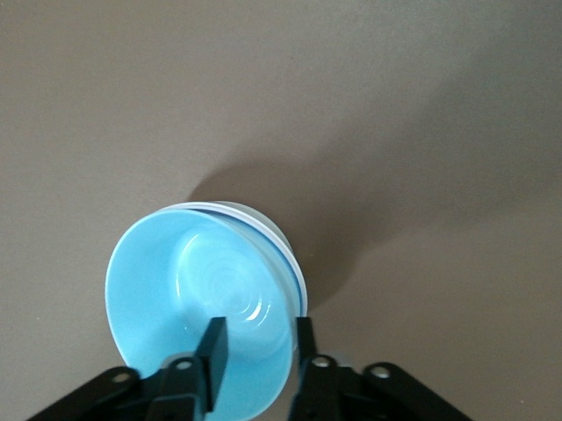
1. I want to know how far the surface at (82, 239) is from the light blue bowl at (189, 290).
About 0.098m
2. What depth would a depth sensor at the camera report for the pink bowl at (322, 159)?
I can't find the pink bowl in this picture.
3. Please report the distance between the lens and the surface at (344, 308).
About 0.234m
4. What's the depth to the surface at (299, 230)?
About 0.224m
